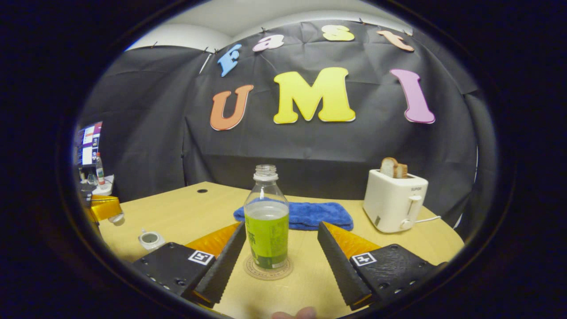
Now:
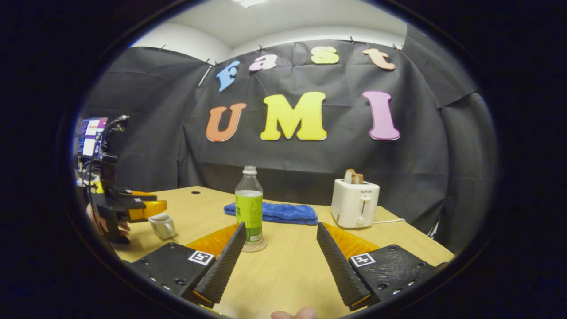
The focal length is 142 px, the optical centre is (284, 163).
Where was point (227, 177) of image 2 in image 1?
[238, 170]
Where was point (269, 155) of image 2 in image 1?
[285, 142]
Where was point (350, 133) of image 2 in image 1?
[382, 114]
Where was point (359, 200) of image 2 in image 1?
[406, 200]
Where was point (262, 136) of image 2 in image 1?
[276, 120]
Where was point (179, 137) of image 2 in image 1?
[182, 130]
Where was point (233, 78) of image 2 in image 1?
[236, 61]
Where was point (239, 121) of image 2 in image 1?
[247, 104]
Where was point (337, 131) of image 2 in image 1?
[367, 112]
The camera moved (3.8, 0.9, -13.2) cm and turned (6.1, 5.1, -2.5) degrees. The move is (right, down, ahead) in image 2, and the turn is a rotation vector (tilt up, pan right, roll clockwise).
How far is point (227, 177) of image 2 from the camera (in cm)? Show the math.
Match in image 1: (238, 170)
Lens distortion: small
Without the rotation = (238, 170) rotated by (-6.1, -5.1, 2.5) degrees = (222, 183)
Shift in y = 183 - 177 = 6 px, too small to triangulate
Depth ~ 83.8 cm
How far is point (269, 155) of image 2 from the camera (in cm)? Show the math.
Match in image 1: (285, 142)
Lens distortion: small
Without the rotation = (285, 142) rotated by (-6.1, -5.1, 2.5) degrees = (273, 157)
Shift in x = 273 - 269 = 4 px, too small to triangulate
Depth ~ 75.6 cm
